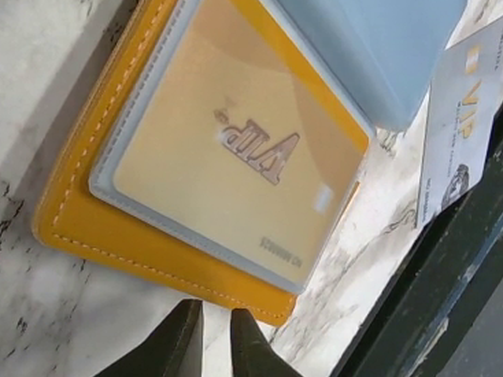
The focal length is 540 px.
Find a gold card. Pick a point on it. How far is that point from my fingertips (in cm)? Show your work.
Where the fingertips would meet: at (212, 322), depth ≈ 14.9 cm
Gold card: at (239, 159), depth ≈ 13.4 cm
Forward = object depth − fingertip depth = 13.4 − 14.9 = -1.5 cm
Right of the fingertips ≈ 0.7 cm
Down from the fingertips ≈ -4.2 cm
Total distance = √(forward² + right² + down²) = √((-1.5)² + 0.7² + (-4.2)²) = 4.5 cm
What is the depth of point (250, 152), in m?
0.14
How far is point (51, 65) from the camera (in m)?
0.11
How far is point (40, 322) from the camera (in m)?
0.14
